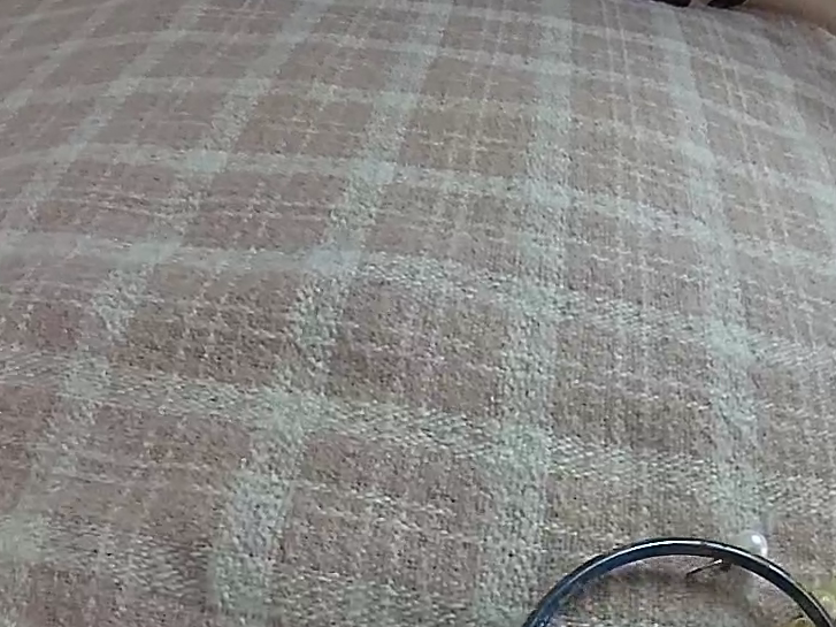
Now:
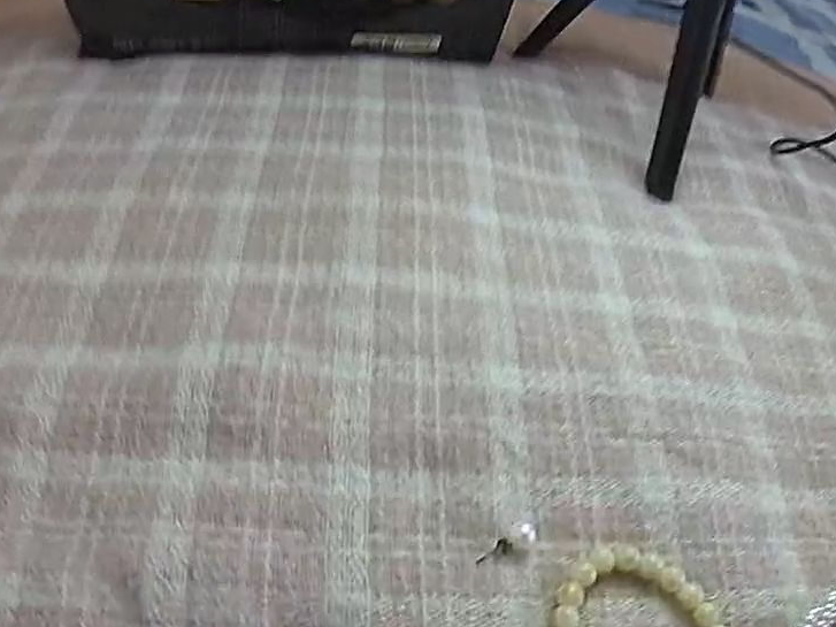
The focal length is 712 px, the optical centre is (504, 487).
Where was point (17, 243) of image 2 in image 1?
[118, 127]
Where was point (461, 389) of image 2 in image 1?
[676, 346]
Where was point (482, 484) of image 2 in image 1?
[699, 473]
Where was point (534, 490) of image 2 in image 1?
[763, 489]
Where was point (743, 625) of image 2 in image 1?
out of view
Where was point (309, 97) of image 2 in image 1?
[486, 9]
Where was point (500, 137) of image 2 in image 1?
[707, 75]
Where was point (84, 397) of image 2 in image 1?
[171, 300]
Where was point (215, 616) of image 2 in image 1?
[311, 614]
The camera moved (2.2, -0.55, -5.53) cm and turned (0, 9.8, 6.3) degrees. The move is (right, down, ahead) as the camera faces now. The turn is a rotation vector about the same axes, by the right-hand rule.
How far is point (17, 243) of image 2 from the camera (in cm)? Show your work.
In image 1: (118, 127)
Lens distortion: too large to triangulate
Estimated depth ≈ 21.0 cm
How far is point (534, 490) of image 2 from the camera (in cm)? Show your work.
In image 1: (763, 489)
Lens distortion: too large to triangulate
Estimated depth ≈ 21.3 cm
